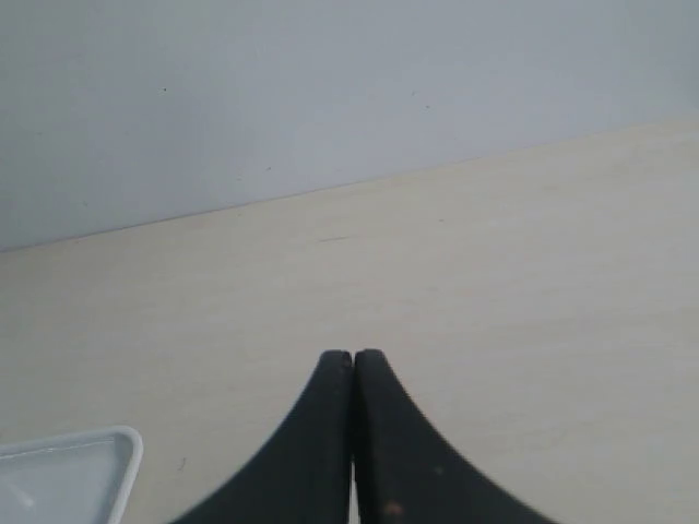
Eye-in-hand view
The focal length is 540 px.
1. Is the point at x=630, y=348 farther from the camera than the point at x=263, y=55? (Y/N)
N
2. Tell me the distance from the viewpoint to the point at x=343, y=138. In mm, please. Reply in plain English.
I'd say 661mm.
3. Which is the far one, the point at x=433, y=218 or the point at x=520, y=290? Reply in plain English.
My answer is the point at x=433, y=218.
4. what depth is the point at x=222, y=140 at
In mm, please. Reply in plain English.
Around 658mm.
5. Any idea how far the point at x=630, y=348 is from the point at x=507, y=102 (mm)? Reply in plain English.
Somewhere around 363mm.
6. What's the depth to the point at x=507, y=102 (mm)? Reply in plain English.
Depth: 643mm.
